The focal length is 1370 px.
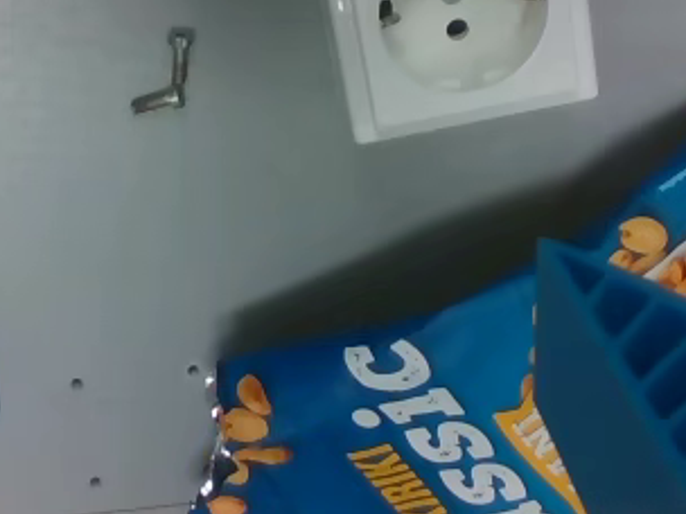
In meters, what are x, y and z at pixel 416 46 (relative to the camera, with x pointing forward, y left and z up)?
(0.345, -0.018, 0.053)

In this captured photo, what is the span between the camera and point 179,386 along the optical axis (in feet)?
1.41

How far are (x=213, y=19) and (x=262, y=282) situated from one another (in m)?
0.09

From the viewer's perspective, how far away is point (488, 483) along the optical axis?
0.41 m

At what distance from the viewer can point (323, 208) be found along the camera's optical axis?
40.7 centimetres

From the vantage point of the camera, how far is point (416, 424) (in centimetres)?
39.9

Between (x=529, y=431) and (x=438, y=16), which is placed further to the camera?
(x=529, y=431)

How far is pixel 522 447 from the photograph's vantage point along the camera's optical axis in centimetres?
40.7

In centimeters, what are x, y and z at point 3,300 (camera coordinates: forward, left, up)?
(41.2, 10.3, -1.4)

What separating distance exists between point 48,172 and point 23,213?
0.050 ft

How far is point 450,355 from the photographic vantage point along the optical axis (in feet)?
1.27

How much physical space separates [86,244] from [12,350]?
4.4cm

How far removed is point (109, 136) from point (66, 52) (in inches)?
1.09

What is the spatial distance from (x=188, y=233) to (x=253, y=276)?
25 millimetres

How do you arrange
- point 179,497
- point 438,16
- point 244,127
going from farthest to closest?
point 179,497 → point 244,127 → point 438,16

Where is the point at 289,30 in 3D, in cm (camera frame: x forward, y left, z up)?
(38.0, 1.5, 6.4)

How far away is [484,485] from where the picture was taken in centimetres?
41.5

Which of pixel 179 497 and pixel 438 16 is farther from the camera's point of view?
pixel 179 497

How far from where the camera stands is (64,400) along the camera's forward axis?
16.89 inches

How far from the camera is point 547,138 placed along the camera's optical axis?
40.3 cm

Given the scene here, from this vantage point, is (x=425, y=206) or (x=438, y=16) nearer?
(x=438, y=16)

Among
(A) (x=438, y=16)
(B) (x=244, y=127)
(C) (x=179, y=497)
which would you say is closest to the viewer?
(A) (x=438, y=16)

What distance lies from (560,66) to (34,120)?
0.15m
